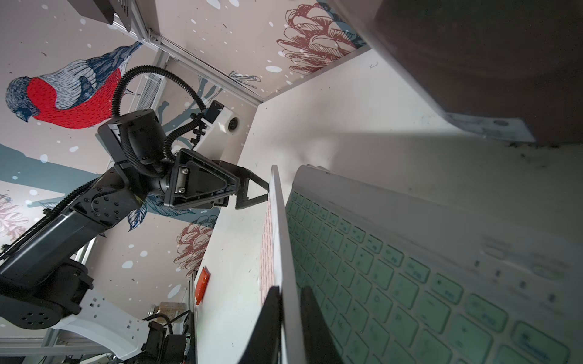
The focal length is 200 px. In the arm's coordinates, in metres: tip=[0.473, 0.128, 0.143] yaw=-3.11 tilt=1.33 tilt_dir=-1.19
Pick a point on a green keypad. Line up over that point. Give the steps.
Green keypad: pixel (378, 284)
Where the gripper would land: (383, 312)
Error right in the image ≈ 0.001 m
Error up in the image ≈ 0.016 m
Image right, in the arm's axes = (cos(yaw), sin(yaw)) = (cos(-3.11), sin(-3.11)) = (-1.000, -0.032)
Image up, in the arm's axes = (-sin(yaw), cos(yaw)) = (0.032, -1.000)
Move = error right × image right + error up × image up = 0.001 × (-1.000, -0.032) + 0.016 × (0.032, -1.000) = (0.000, -0.016) m
Target = tip + move = (0.473, 0.128) + (0.000, -0.016) = (0.473, 0.112) m
Distance to move = √(0.000² + (-0.016)²) = 0.016 m
Already lined up (within 0.02 m)? 0.016 < 0.02, so yes
